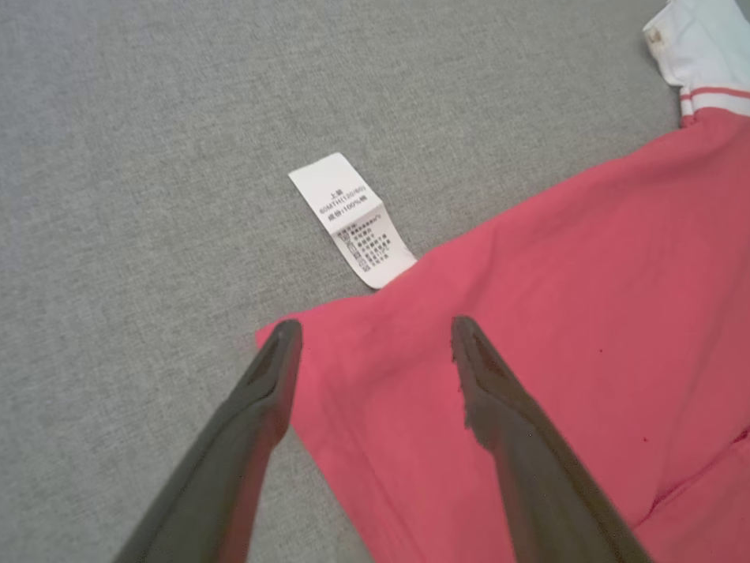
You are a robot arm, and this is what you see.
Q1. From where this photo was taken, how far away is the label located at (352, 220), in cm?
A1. ~15.7 cm.

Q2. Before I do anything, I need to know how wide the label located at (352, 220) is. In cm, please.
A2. ~2.6 cm.

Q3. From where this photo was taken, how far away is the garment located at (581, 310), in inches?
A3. ~6.8 in.

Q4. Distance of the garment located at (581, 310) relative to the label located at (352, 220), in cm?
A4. ~11.1 cm.

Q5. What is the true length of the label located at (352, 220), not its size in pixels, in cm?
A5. ~6.0 cm.

